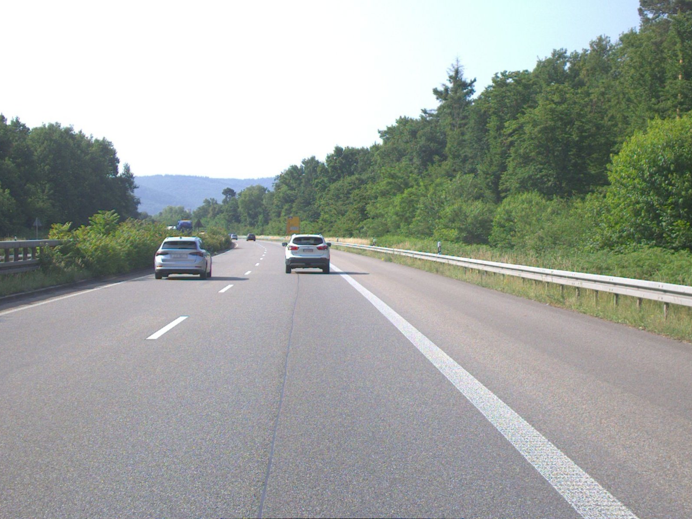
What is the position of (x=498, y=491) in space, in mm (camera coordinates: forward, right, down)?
(8994, 927, 1395)

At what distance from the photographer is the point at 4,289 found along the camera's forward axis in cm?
3230

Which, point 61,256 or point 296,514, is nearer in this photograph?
point 296,514

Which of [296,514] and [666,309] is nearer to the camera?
[296,514]

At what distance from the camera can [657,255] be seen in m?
33.3

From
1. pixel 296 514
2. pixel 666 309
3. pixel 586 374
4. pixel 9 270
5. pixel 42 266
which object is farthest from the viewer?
pixel 42 266

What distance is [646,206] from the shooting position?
39.2 metres

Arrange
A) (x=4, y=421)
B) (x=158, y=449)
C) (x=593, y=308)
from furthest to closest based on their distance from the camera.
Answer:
1. (x=593, y=308)
2. (x=4, y=421)
3. (x=158, y=449)

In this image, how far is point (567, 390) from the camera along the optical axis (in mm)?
14854

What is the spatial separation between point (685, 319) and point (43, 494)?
1626 centimetres

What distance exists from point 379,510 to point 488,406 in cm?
532

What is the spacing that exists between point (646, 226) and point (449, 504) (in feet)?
101

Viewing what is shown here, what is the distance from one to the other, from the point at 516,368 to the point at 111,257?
3259 centimetres

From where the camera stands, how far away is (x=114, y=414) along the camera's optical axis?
12.5 m

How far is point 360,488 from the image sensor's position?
899cm

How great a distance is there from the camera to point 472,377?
1615 centimetres

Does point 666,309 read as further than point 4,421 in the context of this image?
Yes

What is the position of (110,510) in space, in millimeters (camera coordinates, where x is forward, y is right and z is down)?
(8267, -1316, 1391)

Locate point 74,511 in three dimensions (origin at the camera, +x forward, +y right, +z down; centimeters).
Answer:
(821, -151, 139)

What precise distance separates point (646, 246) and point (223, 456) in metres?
30.1

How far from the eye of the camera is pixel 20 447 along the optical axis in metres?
10.6

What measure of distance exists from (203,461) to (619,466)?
9.22ft

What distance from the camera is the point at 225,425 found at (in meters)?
11.9
